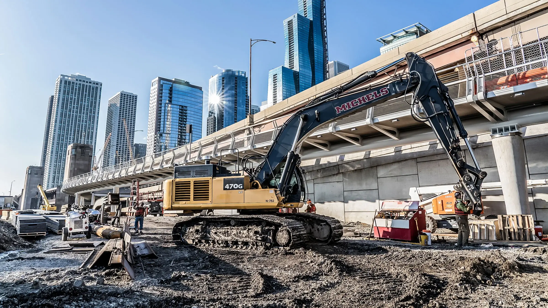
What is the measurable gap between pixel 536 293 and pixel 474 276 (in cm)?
105

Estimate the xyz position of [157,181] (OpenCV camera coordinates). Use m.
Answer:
(-12.41, 2.97, 34.41)

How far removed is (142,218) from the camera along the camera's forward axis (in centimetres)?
1616

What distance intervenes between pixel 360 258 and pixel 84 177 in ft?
152

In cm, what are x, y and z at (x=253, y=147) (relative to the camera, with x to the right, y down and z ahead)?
(-122, -38, 1908)

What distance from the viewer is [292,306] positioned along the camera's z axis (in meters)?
4.58

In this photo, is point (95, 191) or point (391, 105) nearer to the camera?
point (391, 105)

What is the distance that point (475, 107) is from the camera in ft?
41.2

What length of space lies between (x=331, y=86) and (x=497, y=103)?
425 inches

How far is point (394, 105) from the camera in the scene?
555 inches

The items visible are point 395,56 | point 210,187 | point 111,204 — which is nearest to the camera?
point 210,187

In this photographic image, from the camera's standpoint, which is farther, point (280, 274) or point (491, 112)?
point (491, 112)

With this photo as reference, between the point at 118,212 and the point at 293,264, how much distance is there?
1389 centimetres

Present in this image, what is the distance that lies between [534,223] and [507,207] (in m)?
1.15

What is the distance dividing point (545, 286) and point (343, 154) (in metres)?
13.6

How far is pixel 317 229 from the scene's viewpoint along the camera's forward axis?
34.4ft

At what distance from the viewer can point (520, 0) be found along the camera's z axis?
1388cm

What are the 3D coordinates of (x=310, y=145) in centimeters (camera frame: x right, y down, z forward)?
(229, -55, 2033)

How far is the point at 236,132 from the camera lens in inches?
1193

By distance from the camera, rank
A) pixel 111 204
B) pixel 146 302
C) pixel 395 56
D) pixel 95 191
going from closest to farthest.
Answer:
pixel 146 302 < pixel 395 56 < pixel 111 204 < pixel 95 191

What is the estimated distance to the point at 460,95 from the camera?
41.6 feet

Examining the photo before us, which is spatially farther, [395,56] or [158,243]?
[395,56]

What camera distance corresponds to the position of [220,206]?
33.3 ft
